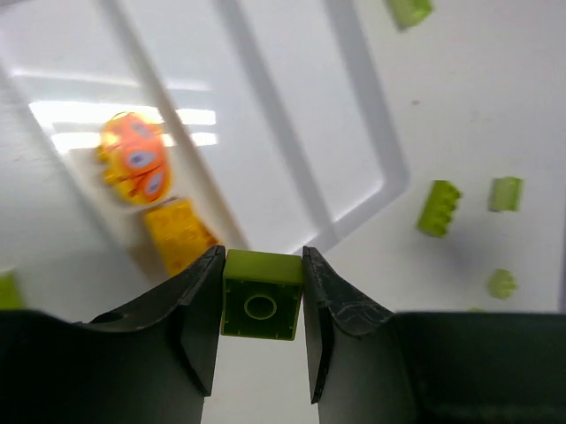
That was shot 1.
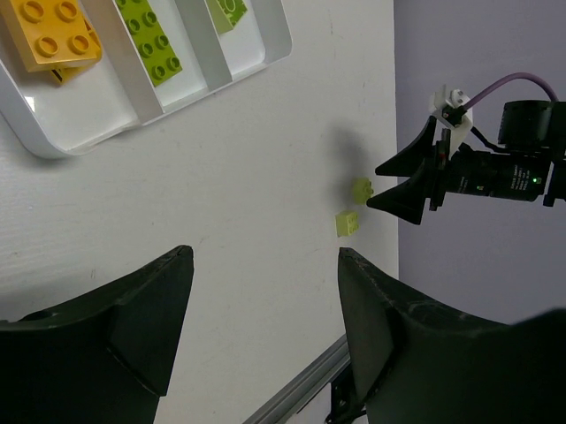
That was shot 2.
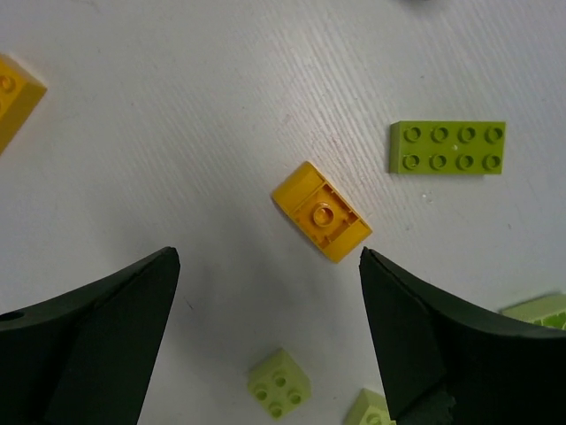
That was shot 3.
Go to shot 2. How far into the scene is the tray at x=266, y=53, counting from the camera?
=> Approximately 14.7 in.
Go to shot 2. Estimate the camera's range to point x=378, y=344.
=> Approximately 3.5 in.
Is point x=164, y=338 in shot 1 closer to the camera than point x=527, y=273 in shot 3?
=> Yes.
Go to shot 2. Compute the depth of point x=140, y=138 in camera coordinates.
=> Approximately 10.4 in.
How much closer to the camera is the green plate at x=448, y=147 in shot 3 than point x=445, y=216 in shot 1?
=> 8.1 in.
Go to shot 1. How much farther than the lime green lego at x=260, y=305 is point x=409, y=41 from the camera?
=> Approximately 9.7 in.
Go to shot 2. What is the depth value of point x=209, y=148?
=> Approximately 12.6 in.
